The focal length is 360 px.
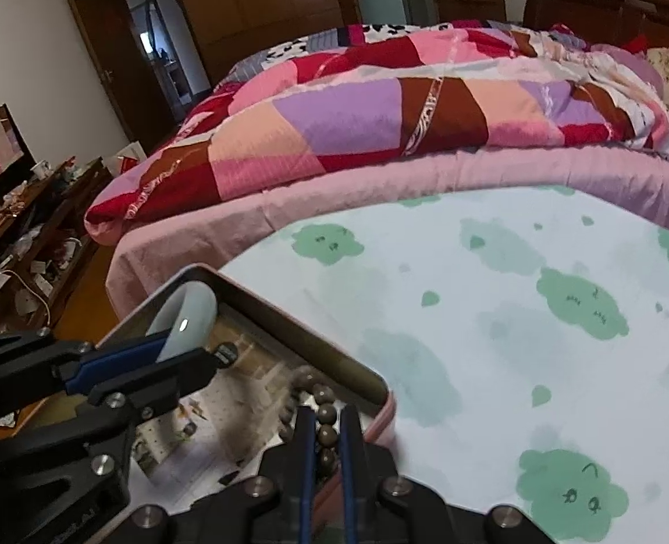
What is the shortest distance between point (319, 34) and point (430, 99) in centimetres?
134.7

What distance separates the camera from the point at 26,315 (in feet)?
3.839

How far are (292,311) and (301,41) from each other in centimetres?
185.3

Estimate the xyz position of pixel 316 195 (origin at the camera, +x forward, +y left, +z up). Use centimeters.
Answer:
(66.2, 3.2, 14.5)

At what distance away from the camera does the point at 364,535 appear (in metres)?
0.061

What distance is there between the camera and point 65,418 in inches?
6.12

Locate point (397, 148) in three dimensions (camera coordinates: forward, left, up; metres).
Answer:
(0.667, -0.123, 0.245)

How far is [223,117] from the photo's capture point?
2.922 feet

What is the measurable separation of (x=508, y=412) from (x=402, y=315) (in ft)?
0.287

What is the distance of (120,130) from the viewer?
269.2 cm

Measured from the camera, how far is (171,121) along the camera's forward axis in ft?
11.596

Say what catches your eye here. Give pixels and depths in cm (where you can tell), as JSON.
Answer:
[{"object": "beads", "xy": [328, 434], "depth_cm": 11.2}, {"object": "bangle", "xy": [194, 314]}]

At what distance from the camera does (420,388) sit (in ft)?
0.588

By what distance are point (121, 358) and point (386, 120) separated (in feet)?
2.151

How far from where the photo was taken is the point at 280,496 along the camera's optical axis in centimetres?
7.1

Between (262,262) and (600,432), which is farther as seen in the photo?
(262,262)

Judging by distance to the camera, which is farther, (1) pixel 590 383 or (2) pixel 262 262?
(2) pixel 262 262

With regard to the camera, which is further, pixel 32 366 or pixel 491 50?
pixel 491 50
